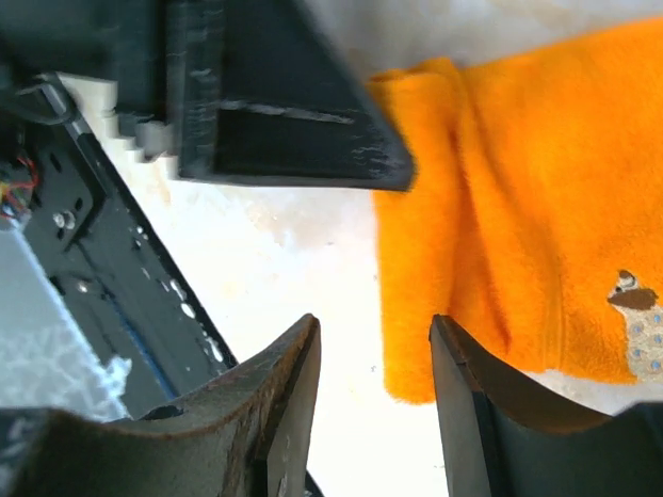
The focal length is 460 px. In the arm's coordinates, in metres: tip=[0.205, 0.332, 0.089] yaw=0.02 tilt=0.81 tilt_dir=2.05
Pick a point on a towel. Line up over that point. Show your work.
Towel: pixel (614, 224)
Where the gripper would land: (424, 294)
Error right in the image ≈ 0.068 m
Error up in the image ≈ 0.031 m
Image right, in the arm's axes = (cos(yaw), sin(yaw)) = (cos(0.02), sin(0.02)) = (1.000, 0.020)
Image up, in the arm's axes = (-sin(yaw), cos(yaw)) = (-0.020, 1.000)
Move = error right × image right + error up × image up = 0.068 × (1.000, 0.020) + 0.031 × (-0.020, 1.000) = (0.067, 0.032) m
Target = tip + move = (0.205, 0.332) + (0.067, 0.032) = (0.272, 0.364) m
Distance to move = √(0.067² + 0.032²) = 0.074 m
Lined up already (within 0.02 m)? 0.074 ≥ 0.02, so no
